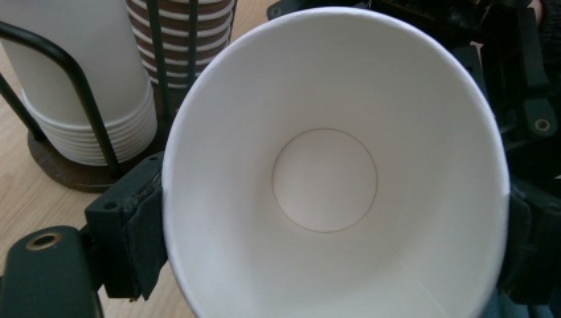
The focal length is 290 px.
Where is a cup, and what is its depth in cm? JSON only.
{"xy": [324, 179], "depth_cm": 12.7}
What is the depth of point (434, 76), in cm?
7.3
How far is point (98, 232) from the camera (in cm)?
6.2
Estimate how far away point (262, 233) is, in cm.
10.7
